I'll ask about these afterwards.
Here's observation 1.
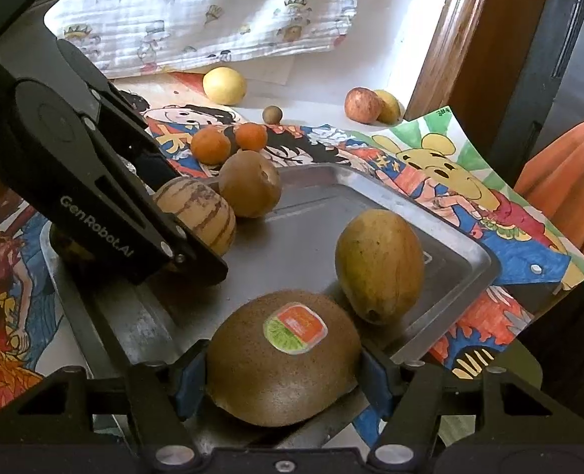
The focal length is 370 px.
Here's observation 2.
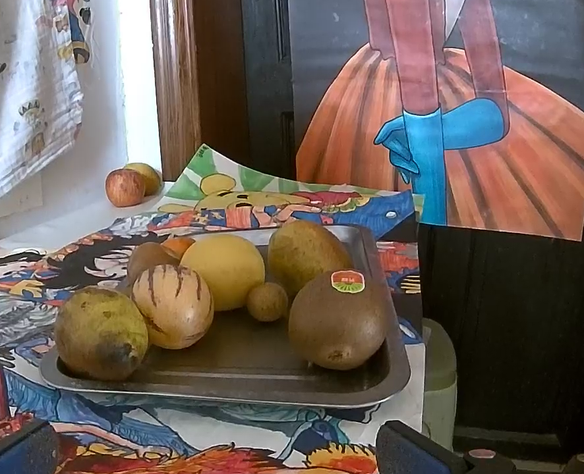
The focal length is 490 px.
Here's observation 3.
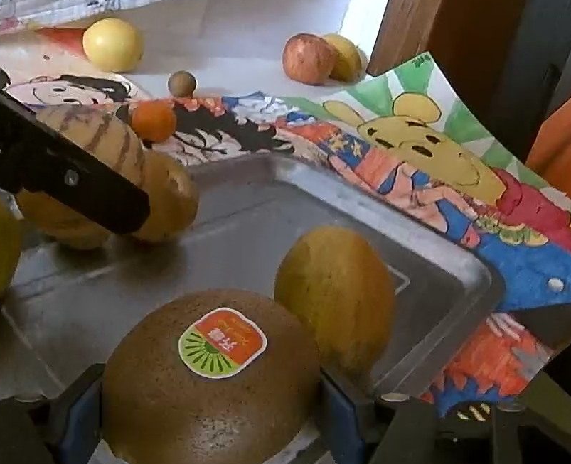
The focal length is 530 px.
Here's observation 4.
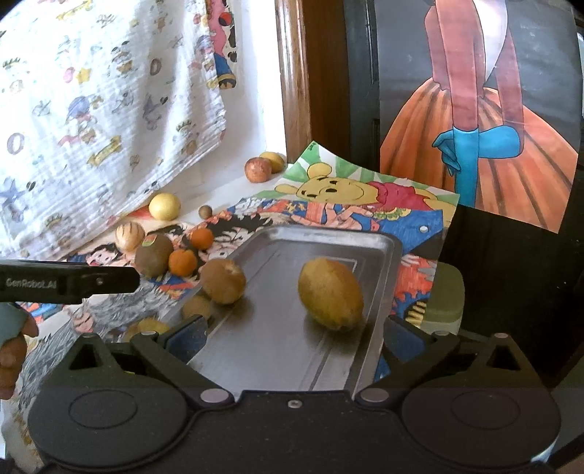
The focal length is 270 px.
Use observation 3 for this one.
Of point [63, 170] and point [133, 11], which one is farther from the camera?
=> point [133, 11]
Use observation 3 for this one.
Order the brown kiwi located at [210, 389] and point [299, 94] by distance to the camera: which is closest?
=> the brown kiwi located at [210, 389]
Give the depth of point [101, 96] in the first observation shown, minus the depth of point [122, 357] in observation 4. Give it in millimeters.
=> 103mm
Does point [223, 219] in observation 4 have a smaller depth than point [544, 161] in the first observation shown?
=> yes
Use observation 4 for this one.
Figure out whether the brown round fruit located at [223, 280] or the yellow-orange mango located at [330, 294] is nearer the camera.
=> the yellow-orange mango
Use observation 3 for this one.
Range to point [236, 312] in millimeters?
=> 124mm
